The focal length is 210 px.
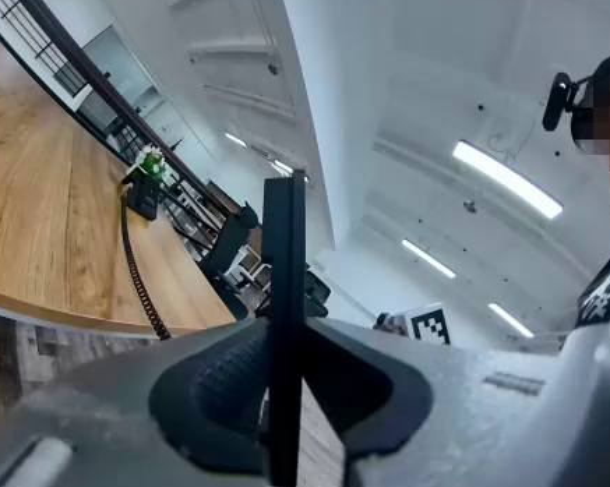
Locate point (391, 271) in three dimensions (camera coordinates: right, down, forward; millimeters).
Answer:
(1995, 669, 4830)

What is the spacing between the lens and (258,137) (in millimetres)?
5111

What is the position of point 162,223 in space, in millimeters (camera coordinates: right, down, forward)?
(-536, -61, 689)

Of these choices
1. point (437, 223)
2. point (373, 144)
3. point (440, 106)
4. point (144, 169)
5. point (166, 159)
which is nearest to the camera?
point (144, 169)

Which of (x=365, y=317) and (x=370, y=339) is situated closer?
(x=370, y=339)

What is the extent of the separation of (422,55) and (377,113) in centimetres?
102.8

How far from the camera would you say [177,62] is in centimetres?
344.9

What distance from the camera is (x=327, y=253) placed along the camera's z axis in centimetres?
526.0

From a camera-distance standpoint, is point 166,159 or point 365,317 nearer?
point 166,159

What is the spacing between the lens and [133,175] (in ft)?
1.862

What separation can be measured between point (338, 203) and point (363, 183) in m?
0.800

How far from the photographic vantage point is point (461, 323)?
4.164 m

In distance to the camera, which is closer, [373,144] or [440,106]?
[440,106]

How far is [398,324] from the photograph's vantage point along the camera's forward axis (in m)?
0.255

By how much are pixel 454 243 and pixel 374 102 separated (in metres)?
3.049

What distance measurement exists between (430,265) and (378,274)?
1.162 m

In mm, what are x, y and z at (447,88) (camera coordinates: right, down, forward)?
(1674, -1656, 1792)

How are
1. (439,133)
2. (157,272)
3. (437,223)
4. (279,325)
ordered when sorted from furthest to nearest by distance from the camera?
(437,223) > (439,133) > (157,272) > (279,325)

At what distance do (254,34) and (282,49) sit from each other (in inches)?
93.74

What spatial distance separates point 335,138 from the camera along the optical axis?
7.294 feet

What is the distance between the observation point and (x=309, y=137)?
6.690 feet

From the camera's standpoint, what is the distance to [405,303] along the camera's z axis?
4.553 metres

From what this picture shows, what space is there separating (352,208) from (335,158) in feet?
5.997
